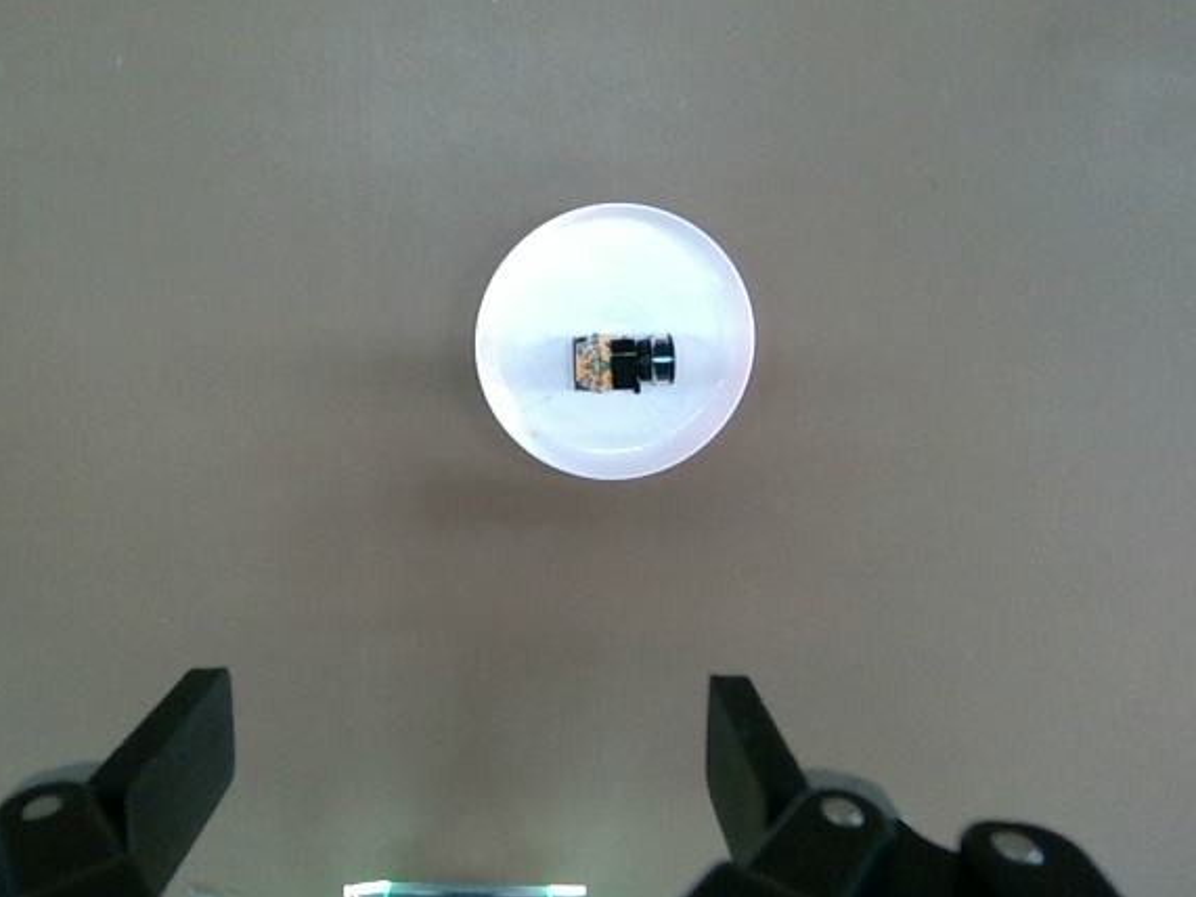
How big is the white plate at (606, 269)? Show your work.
Actual span ≈ 18.4 cm
Opposite edges: (476, 341), (752, 341)
Span in pixels = 752 − 476 = 276 px
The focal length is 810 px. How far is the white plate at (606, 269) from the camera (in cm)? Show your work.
Distance = focal length × actual span / span in pixels = 810 × 18.4 / 276 = 54.0 cm
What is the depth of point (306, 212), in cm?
53.4
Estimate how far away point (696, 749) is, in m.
0.625
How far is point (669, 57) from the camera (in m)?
0.515
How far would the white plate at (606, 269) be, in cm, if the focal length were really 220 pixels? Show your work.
Distance = focal length × actual span / span in pixels = 220 × 18.4 / 276 = 14.7 cm
